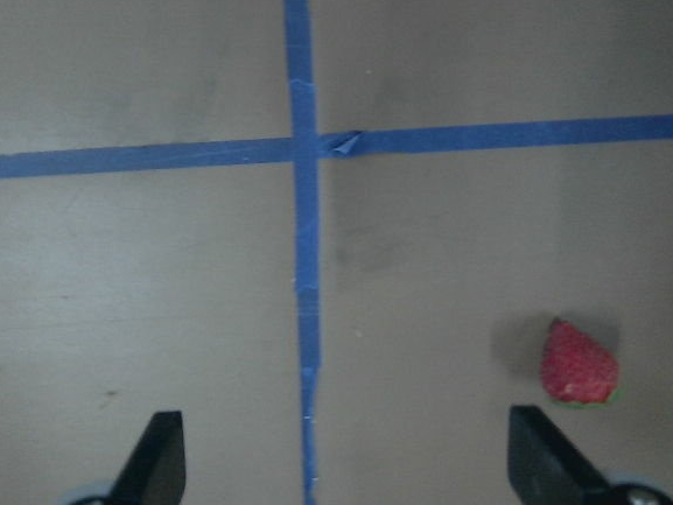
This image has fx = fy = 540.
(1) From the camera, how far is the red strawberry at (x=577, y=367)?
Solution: ~9 in
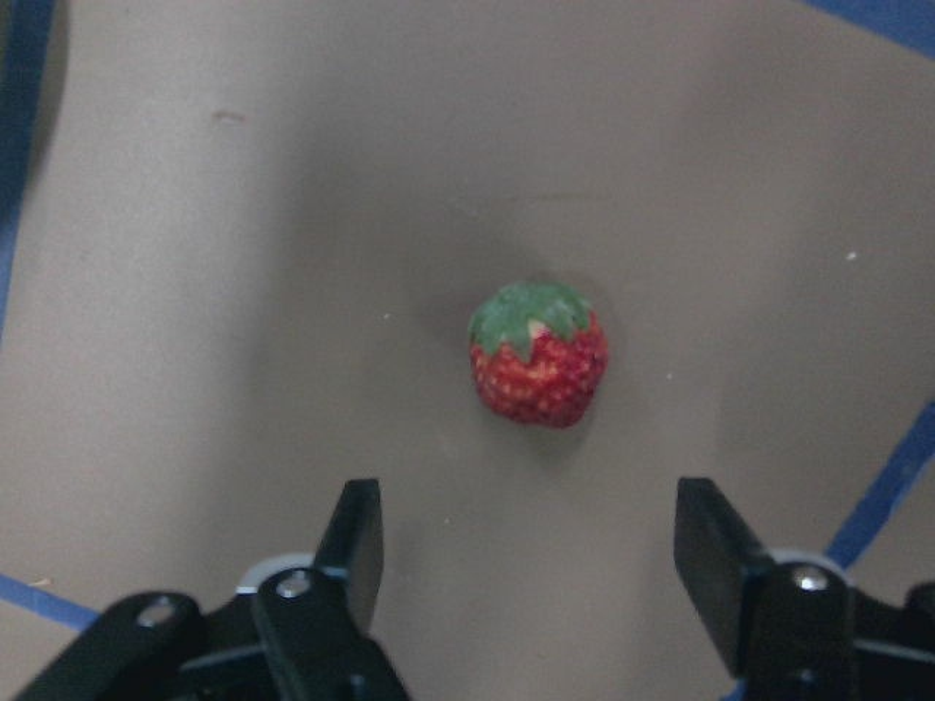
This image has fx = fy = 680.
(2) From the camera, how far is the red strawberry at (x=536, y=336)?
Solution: ~6 in
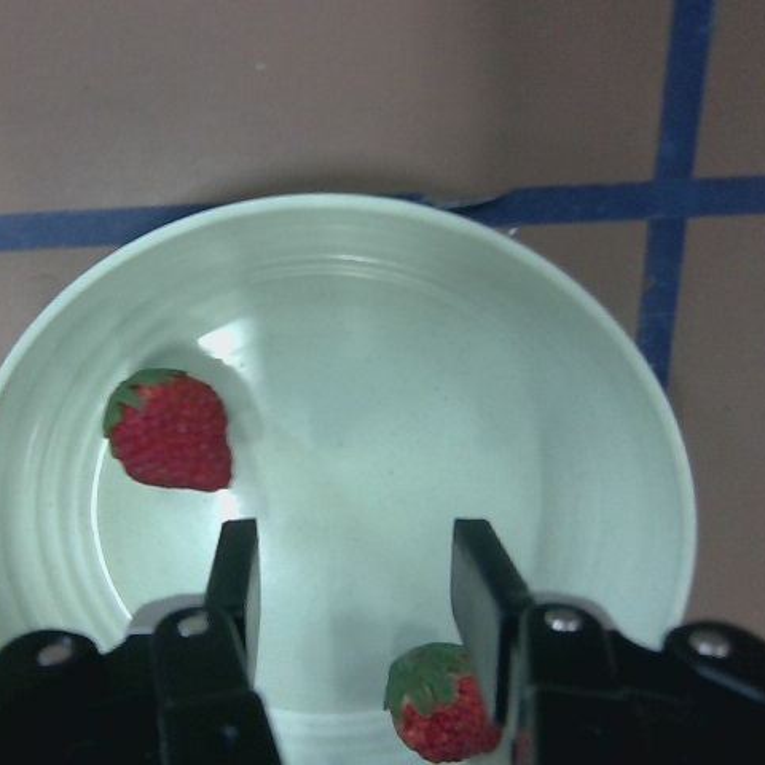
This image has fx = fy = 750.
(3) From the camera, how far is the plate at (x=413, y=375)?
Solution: ~8 in
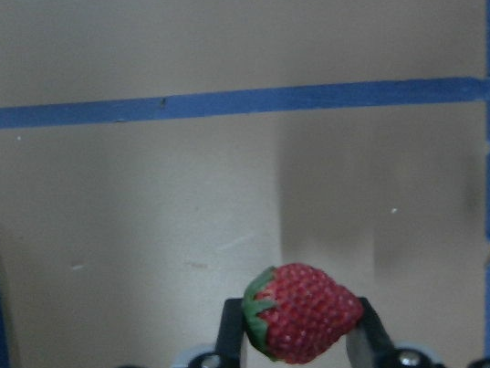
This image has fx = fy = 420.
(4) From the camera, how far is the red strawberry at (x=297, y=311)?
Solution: ~5 in
